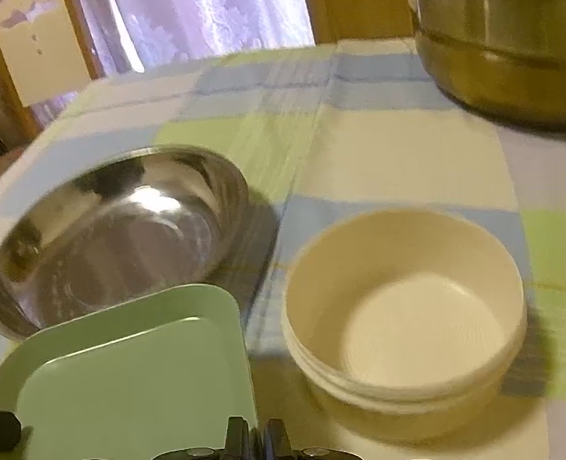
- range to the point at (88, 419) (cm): 18
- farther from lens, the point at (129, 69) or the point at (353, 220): point at (129, 69)
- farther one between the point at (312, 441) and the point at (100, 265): point at (100, 265)
